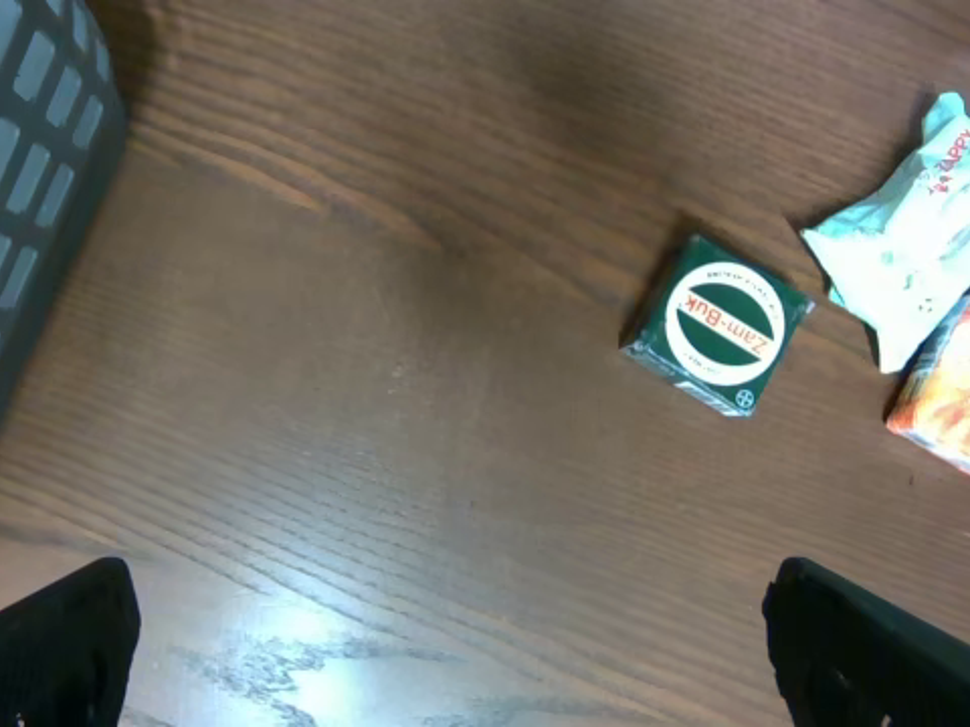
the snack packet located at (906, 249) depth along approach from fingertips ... 218 millimeters.
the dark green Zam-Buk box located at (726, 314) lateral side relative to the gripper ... Right.
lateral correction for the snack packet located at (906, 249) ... Right: 210 millimeters.
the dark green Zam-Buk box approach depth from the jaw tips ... 208 millimeters.
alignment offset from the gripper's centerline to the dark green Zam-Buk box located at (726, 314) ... Right: 129 millimeters, then down: 38 millimeters.
